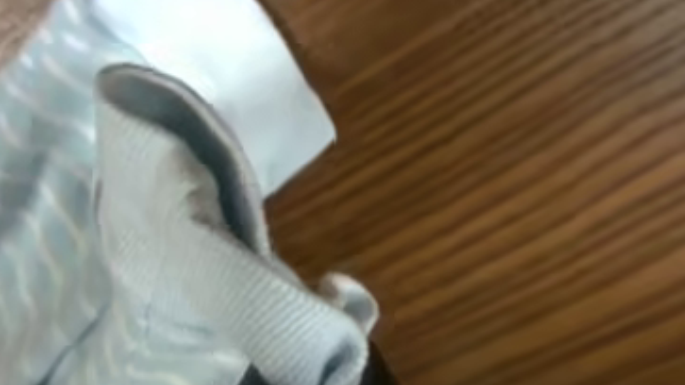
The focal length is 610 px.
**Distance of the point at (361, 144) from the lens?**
Close to 18cm.

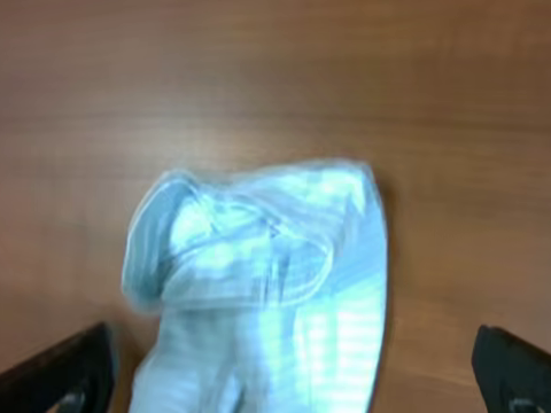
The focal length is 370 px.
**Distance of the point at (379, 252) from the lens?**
Close to 23cm.

